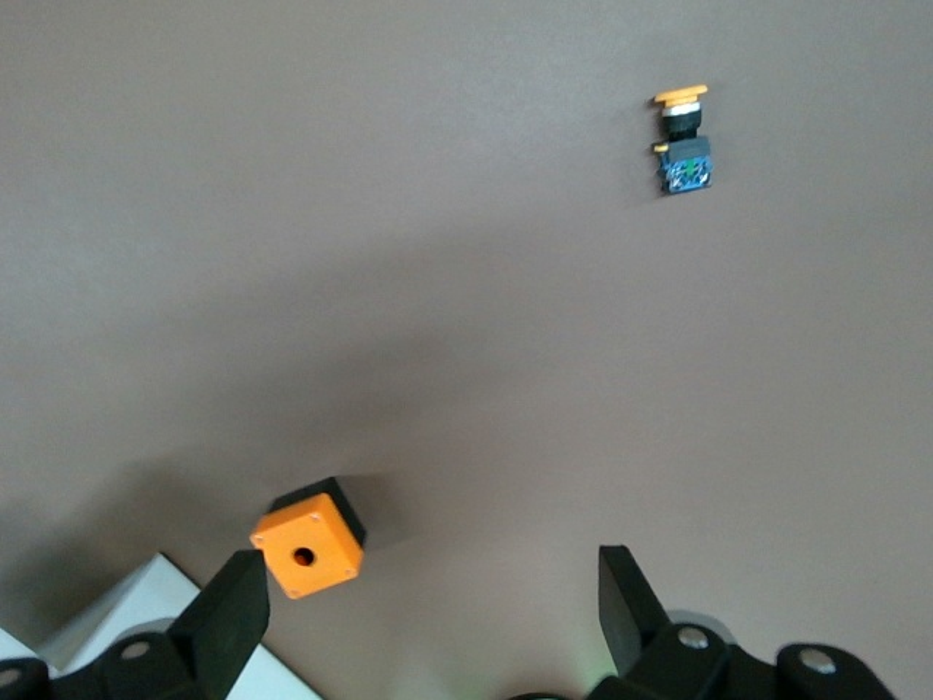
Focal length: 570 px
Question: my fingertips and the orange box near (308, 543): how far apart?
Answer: Around 39.5 cm to the orange box near (308, 543).

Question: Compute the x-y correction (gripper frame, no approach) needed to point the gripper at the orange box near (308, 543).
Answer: It's 13.4 cm to the left and 15.5 cm down.

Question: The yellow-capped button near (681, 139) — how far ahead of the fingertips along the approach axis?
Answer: Roughly 29.8 cm.

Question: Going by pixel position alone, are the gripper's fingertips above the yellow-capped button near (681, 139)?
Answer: No.

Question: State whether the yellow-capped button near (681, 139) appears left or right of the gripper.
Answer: It's right for the yellow-capped button near (681, 139).

